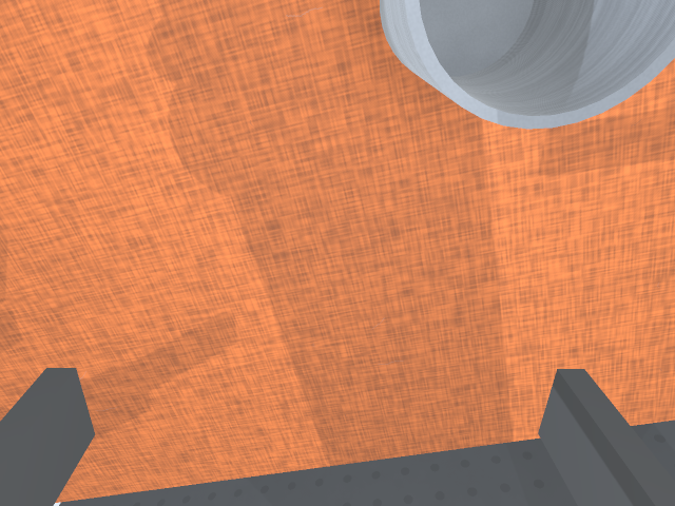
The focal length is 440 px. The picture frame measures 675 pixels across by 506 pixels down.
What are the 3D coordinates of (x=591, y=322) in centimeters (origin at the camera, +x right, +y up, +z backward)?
(14.6, -4.0, -25.4)

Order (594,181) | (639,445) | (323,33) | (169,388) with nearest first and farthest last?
1. (639,445)
2. (323,33)
3. (594,181)
4. (169,388)

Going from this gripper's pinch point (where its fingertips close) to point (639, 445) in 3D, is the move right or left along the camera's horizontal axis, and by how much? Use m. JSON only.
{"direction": "right", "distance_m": 0.061}

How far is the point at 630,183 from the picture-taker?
217 mm

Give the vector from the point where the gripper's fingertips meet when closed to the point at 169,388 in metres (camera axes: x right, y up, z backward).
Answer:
(-0.106, -0.053, -0.184)

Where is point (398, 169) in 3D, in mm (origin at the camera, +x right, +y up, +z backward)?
(30, 41, -217)

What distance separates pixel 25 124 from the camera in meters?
0.214

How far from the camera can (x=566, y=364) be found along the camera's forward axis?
268 millimetres

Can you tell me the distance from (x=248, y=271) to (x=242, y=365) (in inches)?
2.71

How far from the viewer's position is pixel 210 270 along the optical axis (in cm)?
24.8

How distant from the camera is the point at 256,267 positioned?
0.805ft

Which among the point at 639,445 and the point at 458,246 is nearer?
the point at 639,445

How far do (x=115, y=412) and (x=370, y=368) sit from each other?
17.8cm

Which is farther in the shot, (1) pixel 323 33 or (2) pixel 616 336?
(2) pixel 616 336

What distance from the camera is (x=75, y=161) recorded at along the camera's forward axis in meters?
0.222

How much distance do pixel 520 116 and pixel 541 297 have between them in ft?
0.559

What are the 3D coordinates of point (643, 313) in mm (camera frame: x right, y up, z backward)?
(174, -34, -250)

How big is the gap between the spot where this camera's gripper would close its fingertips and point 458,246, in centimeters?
15.2

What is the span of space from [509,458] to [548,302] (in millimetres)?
374

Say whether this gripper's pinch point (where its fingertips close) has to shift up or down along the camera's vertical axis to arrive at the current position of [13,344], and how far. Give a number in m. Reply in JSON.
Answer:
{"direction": "down", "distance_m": 0.022}

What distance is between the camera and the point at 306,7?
0.615 feet

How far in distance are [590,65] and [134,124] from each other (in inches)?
7.52

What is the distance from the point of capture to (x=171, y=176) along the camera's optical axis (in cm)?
22.4

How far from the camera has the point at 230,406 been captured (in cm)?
29.4

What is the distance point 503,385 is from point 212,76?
243 millimetres

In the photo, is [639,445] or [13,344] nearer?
[639,445]

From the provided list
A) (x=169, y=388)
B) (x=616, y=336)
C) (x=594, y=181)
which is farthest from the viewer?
(x=169, y=388)
